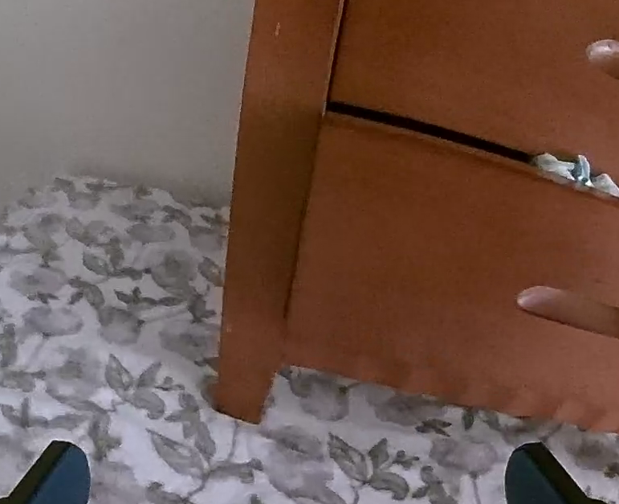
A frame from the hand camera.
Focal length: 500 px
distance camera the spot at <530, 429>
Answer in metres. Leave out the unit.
0.437
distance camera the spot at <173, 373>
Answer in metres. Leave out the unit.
0.431
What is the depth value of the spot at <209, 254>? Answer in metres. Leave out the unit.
0.606
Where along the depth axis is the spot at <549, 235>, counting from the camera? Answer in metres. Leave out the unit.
0.262
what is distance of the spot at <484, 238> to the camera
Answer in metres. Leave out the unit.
0.273
